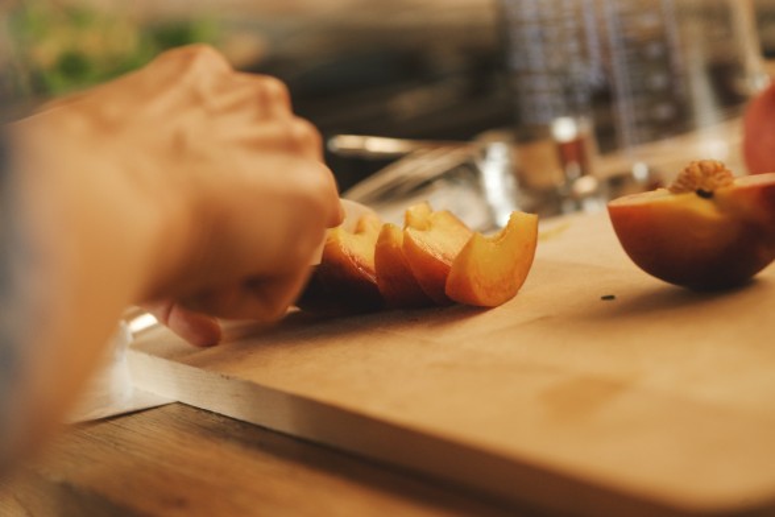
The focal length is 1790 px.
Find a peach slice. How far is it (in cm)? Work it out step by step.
Position in the image: (432, 247)
Edge pixels: (427, 203), (435, 302)
Apparent size = sqrt((435 - 427)^2 + (302 - 203)^2) = 99 px
True size: about 4.2 cm
Depth = focal length * true size / apparent size = 1790 * 4.2 / 99 = 75.9 cm
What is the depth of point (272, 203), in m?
0.617
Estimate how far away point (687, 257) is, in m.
0.701
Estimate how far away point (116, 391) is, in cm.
76.5
